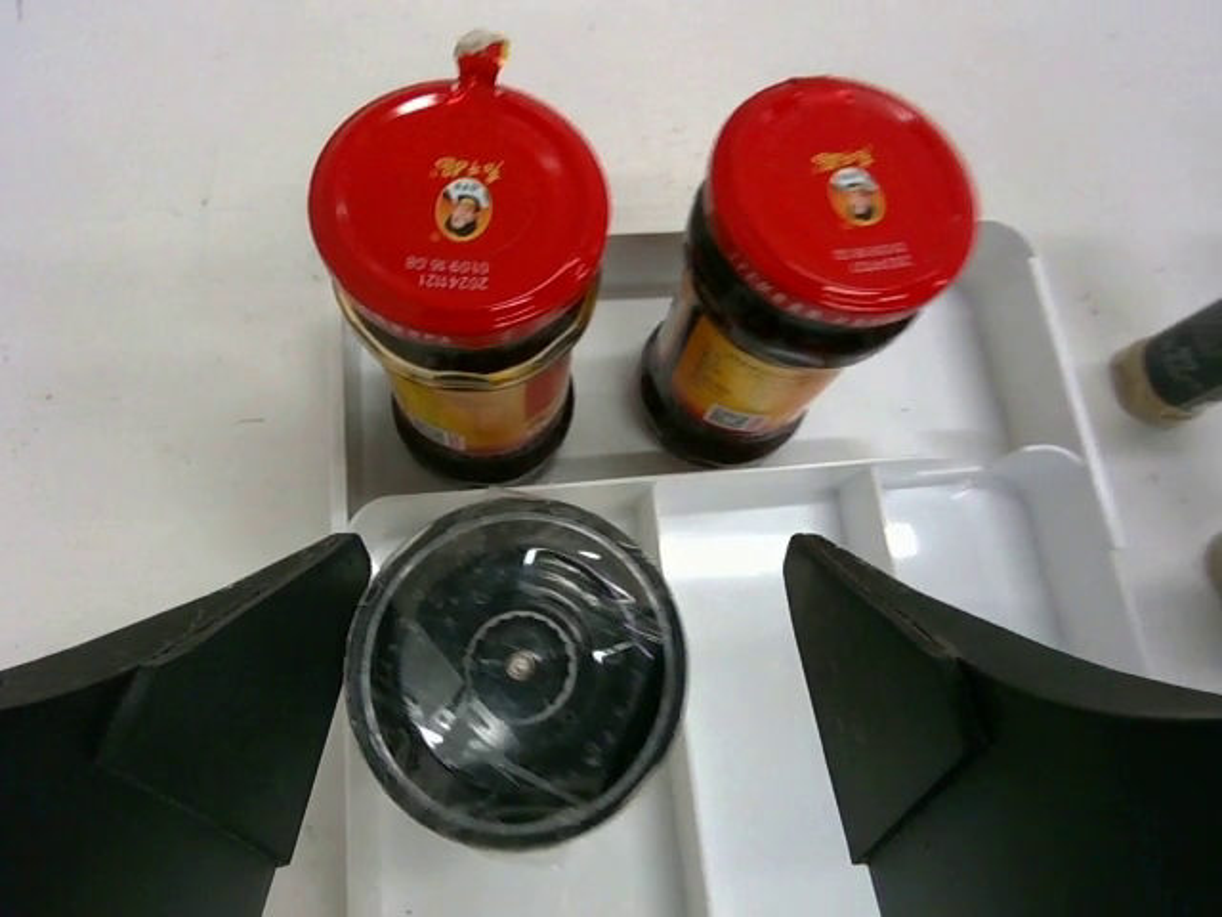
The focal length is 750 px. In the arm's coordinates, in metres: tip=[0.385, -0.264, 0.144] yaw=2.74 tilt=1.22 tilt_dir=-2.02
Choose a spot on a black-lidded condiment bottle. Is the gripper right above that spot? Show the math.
Black-lidded condiment bottle: at (1169, 373)
Where the gripper would land: (573, 552)
Offset right in the image ≈ 0.252 m
Offset up in the image ≈ 0.103 m
Image right, in the arm's axes = (cos(yaw), sin(yaw)) = (cos(2.74), sin(2.74)) = (-0.920, 0.391)
Image up, in the arm's axes = (-sin(yaw), cos(yaw)) = (-0.391, -0.920)
Move = offset right * image right + offset up * image up = 0.252 * (-0.920, 0.391) + 0.103 * (-0.391, -0.920) = (-0.272, 0.004) m
Target = tip + move = (0.385, -0.264) + (-0.272, 0.004) = (0.113, -0.260) m
Length of the move = sqrt((-0.272)^2 + 0.004^2) = 0.272 m
Lined up (within 0.02 m)? 0.272 >= 0.02, so no
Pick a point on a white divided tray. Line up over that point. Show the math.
White divided tray: at (944, 459)
Where the gripper would land: (573, 552)
Offset right in the image ≈ 0.149 m
Offset up in the image ≈ 0.062 m
Image right, in the arm's axes = (cos(yaw), sin(yaw)) = (cos(2.74), sin(2.74)) = (-0.920, 0.391)
Image up, in the arm's axes = (-sin(yaw), cos(yaw)) = (-0.391, -0.920)
Move = offset right * image right + offset up * image up = 0.149 * (-0.920, 0.391) + 0.062 * (-0.391, -0.920) = (-0.161, 0.001) m
Target = tip + move = (0.385, -0.264) + (-0.161, 0.001) = (0.224, -0.263) m
Length of the move = sqrt((-0.161)^2 + 0.001^2) = 0.161 m
Already lined up (within 0.02 m)? 0.161 >= 0.02, so no
